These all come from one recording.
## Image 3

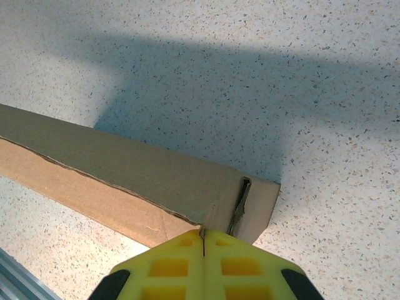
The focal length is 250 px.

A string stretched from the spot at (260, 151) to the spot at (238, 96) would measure seventy-two millimetres.
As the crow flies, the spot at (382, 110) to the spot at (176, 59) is two hundred forty-eight millimetres.
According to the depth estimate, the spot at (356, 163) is two hundred thirty-seven millimetres from the camera.
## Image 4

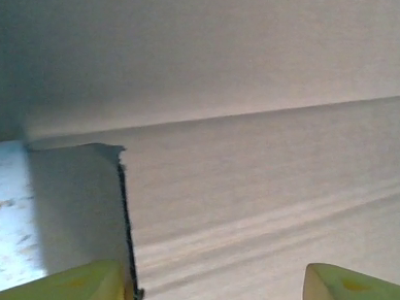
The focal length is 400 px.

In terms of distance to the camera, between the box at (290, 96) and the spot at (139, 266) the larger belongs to the box at (290, 96).
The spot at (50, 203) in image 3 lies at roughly three hundred eighty-four millimetres from the camera.
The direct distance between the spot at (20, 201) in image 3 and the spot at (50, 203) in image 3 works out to seventy-six millimetres.
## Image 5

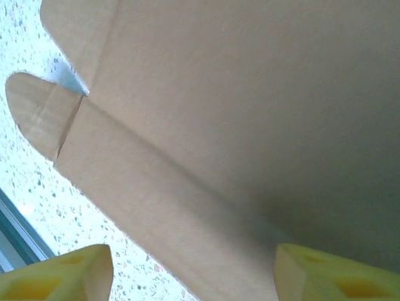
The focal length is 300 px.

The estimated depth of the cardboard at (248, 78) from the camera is one hundred twenty millimetres.
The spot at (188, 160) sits one hundred thirty-five millimetres from the camera.
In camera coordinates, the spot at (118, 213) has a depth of one hundred fifty-eight millimetres.
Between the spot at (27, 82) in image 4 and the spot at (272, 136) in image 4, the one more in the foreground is the spot at (27, 82) in image 4.
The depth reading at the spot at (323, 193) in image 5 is one hundred seven millimetres.
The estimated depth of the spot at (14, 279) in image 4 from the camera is one hundred thirty millimetres.
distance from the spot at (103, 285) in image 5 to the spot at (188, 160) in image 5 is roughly sixty-six millimetres
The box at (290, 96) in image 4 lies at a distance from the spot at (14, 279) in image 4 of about one hundred twenty-seven millimetres.
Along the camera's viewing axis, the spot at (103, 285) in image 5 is eighty-four millimetres out.
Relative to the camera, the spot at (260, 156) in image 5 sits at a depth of one hundred twenty millimetres.
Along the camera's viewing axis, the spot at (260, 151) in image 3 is two hundred seventy-four millimetres out.
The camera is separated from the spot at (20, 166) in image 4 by one hundred twenty-seven millimetres.
